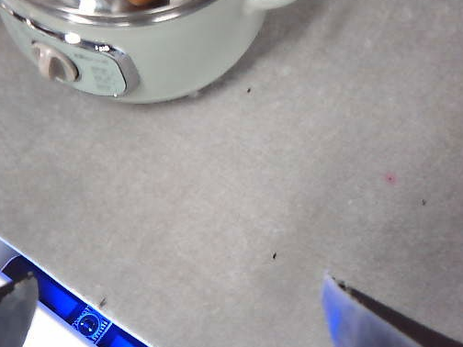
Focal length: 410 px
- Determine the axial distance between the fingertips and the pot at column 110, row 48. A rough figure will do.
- roughly 0.21 m
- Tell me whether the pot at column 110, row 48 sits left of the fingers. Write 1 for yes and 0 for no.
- 1
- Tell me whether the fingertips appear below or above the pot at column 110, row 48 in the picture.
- below
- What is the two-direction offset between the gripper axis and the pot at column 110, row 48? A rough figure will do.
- 0.06 m left / 0.07 m up
